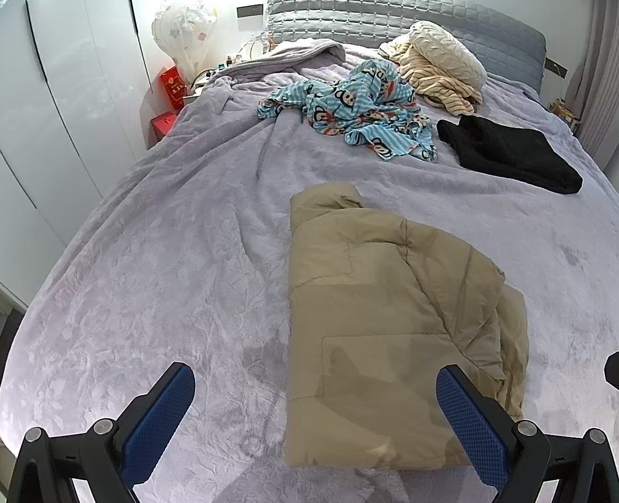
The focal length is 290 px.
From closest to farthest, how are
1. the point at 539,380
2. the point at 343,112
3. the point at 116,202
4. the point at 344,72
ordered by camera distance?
1. the point at 539,380
2. the point at 116,202
3. the point at 343,112
4. the point at 344,72

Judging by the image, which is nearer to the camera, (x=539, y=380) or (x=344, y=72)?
(x=539, y=380)

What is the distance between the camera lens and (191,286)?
1.413 feet

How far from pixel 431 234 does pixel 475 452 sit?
0.982ft

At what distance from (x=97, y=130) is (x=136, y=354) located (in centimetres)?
159.6

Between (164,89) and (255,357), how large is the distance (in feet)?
7.098

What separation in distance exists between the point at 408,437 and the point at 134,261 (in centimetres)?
50.2

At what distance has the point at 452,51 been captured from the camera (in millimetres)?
793

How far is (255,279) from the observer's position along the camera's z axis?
436mm

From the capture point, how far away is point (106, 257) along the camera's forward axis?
0.456 meters

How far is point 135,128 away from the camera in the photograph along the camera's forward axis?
1571mm

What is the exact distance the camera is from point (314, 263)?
0.338 metres

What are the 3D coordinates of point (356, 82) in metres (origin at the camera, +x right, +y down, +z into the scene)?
(0.124, -0.464, 0.690)

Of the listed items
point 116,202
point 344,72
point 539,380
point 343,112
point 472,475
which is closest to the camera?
point 472,475

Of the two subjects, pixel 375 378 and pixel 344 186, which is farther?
pixel 344 186

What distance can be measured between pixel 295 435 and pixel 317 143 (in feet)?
2.080

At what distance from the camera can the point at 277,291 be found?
421 mm

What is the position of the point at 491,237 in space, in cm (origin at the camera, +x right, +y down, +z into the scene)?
(36.2, -3.7, 49.9)

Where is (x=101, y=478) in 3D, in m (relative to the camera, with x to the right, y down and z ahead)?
(-0.052, 0.053, 0.040)

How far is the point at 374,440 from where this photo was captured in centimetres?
21.5

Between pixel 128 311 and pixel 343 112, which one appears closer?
pixel 128 311

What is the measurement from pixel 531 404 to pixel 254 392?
15.88 inches

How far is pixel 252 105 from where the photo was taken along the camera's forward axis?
82.7cm
